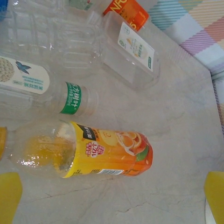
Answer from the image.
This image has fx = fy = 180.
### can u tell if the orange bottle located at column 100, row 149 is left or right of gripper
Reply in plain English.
Left.

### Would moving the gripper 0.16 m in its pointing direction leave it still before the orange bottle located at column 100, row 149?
No.

